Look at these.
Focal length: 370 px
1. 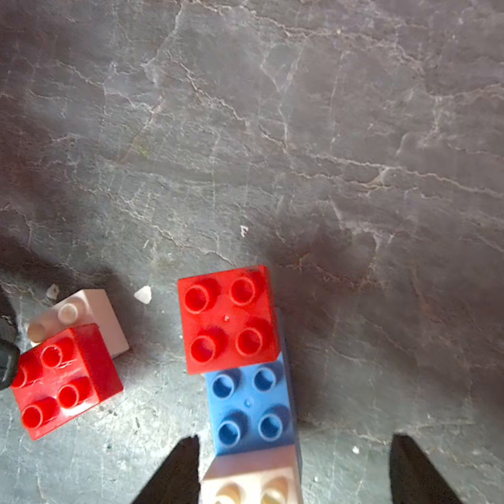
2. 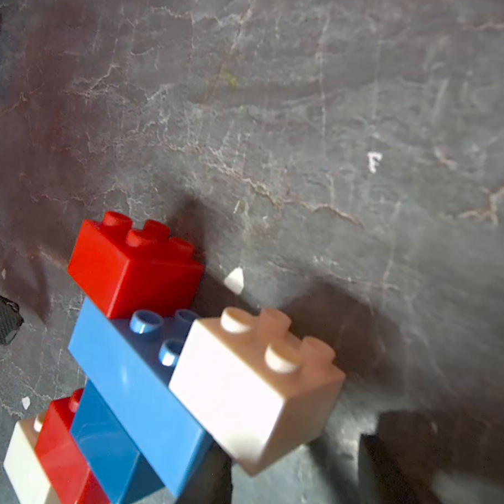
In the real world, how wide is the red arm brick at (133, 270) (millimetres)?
around 43 millimeters
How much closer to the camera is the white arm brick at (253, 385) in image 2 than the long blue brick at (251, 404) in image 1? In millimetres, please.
63 millimeters
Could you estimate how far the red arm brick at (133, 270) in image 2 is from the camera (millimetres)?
around 113 millimeters
